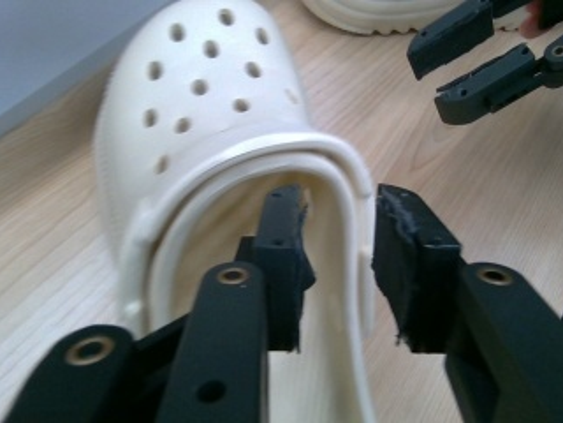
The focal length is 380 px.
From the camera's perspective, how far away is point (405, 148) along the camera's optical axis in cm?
24.9

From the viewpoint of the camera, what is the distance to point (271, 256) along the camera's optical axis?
78 millimetres

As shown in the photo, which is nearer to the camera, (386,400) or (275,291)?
(275,291)

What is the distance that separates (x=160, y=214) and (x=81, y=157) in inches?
5.27

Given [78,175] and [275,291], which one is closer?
[275,291]

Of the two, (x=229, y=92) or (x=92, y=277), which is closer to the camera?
(x=229, y=92)

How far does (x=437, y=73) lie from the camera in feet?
0.912

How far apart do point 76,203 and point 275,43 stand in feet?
0.428

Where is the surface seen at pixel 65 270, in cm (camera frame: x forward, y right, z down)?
(19.2, -10.5, 2.9)

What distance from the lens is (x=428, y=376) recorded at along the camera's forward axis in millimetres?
200

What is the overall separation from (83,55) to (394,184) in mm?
201

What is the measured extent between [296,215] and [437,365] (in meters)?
0.161

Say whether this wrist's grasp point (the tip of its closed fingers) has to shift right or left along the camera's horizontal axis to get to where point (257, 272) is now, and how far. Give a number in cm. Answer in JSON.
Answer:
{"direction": "left", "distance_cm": 2.0}

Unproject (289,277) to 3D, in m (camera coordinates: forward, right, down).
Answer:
(0.078, 0.002, 0.014)

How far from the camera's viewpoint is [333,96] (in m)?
0.255

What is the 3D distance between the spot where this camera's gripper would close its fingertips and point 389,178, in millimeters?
141

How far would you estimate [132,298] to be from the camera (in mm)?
122

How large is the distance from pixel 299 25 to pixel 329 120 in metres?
0.080

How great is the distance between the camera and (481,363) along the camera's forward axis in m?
0.068

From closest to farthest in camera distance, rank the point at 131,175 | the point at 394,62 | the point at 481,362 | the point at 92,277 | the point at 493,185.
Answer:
the point at 481,362, the point at 131,175, the point at 92,277, the point at 493,185, the point at 394,62

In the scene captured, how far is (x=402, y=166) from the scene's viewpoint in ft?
0.800

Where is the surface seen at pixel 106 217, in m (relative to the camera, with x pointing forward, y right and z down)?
(0.204, -0.091, 0.003)

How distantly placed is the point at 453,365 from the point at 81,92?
0.774 feet

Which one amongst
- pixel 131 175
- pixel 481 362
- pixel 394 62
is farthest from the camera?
pixel 394 62

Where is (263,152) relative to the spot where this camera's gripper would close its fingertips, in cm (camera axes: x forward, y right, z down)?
(0.9, -2.1, -2.0)

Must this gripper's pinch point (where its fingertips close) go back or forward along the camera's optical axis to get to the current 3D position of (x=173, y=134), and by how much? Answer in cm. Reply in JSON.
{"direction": "forward", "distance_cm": 3.8}

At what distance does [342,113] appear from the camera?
9.88 inches
